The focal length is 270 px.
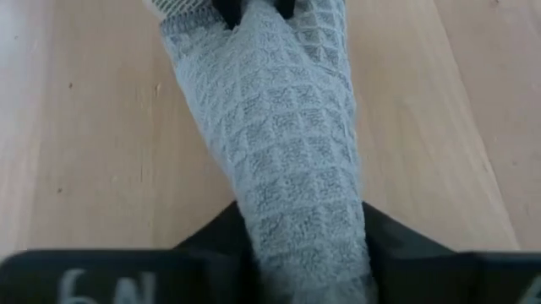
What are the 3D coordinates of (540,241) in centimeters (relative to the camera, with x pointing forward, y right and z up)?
(9.5, 9.4, -3.1)

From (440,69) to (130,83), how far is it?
0.417 feet

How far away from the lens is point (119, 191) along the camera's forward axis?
100 mm

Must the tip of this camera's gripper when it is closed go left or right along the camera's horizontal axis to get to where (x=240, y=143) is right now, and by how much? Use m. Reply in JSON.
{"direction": "left", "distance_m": 0.019}

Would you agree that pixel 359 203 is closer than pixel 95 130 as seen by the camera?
Yes

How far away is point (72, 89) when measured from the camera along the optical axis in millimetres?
110

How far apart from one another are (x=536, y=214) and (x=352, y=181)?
0.077 meters

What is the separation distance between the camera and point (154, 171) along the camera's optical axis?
10.2 cm

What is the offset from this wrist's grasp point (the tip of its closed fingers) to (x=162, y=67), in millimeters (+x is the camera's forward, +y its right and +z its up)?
(3, -54, 53)

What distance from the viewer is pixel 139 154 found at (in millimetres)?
103

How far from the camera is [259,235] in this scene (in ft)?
0.243

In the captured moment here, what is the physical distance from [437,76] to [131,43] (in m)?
0.128

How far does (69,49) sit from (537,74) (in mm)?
193

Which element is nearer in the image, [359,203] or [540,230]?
[359,203]

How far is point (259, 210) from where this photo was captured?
0.074m

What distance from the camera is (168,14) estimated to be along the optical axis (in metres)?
0.098

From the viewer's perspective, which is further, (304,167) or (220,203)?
(220,203)

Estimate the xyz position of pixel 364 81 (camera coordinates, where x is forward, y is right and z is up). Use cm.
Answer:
(11.1, 3.9, 2.9)

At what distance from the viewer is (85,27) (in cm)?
11.6

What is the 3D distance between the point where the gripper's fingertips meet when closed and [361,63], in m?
0.062

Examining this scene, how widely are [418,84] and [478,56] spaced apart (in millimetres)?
30

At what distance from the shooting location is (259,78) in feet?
0.269

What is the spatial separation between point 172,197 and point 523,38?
0.517ft

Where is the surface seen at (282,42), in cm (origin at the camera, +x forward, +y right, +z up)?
(8.6, 0.4, 3.4)
